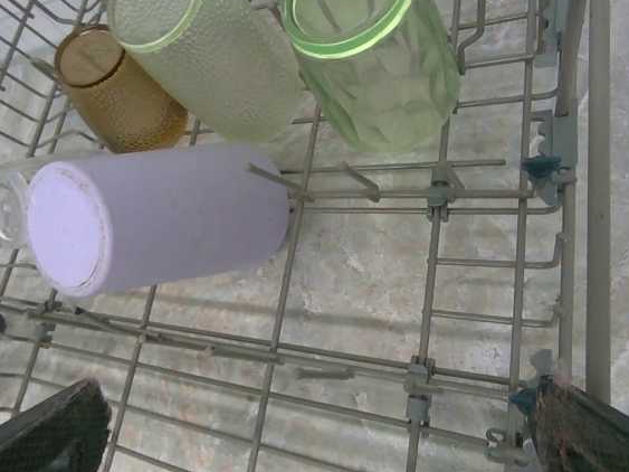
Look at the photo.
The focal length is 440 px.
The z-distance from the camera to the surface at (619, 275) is 23 centimeters.
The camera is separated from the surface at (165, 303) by 35 centimeters.
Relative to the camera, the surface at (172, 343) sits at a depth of 32 centimeters.
